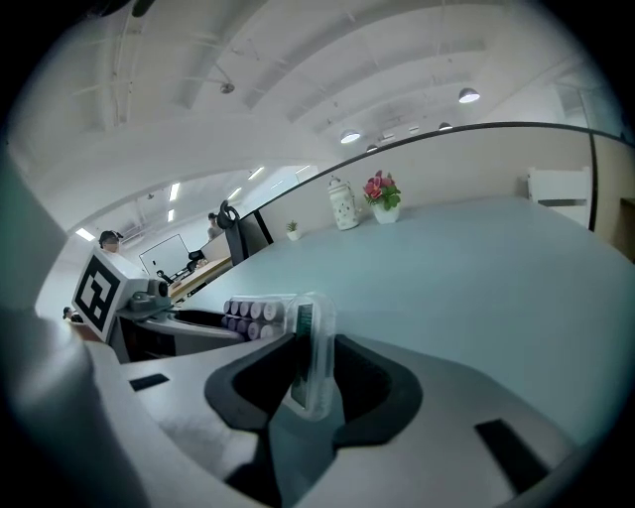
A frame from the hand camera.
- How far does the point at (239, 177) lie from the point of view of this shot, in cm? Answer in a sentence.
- Seen from the camera, the point at (239, 177) lies at a depth of 405.3 centimeters.
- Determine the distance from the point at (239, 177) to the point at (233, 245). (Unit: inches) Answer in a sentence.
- The point at (239, 177) and the point at (233, 245) sit about 171.4 inches from each other.
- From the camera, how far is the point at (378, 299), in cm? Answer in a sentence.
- The camera is separated from the point at (378, 299) by 18.4 centimeters.
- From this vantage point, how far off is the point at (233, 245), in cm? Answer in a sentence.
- In camera coordinates, the point at (233, 245) has a depth of 99.1 centimeters.
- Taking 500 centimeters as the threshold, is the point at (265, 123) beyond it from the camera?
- No.
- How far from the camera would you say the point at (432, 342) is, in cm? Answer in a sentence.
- Relative to the camera, the point at (432, 342) sits at a depth of 10.2 centimeters.
